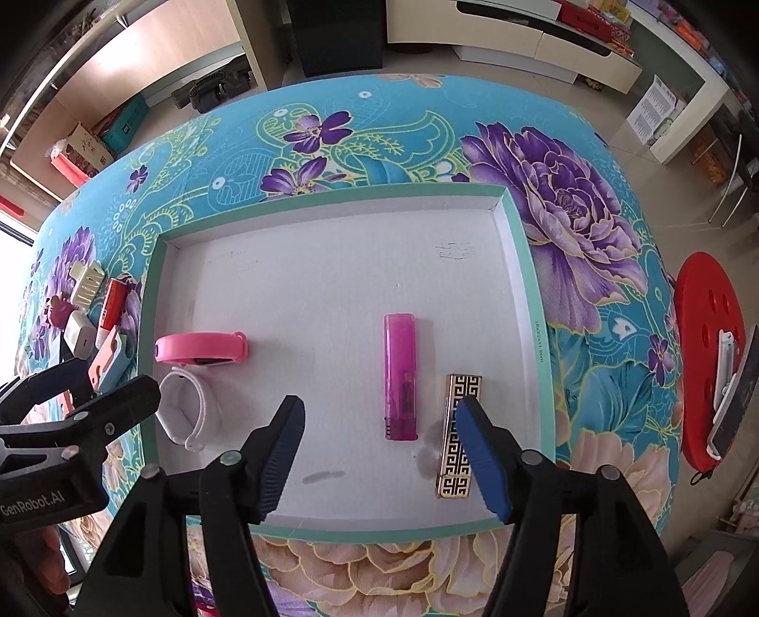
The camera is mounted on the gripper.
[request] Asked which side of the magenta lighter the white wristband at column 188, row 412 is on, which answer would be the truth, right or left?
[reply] left
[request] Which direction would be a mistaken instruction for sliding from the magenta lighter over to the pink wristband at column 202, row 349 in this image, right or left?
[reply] right
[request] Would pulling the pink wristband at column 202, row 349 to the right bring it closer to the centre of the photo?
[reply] yes
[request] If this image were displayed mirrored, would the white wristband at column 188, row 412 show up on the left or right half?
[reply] right
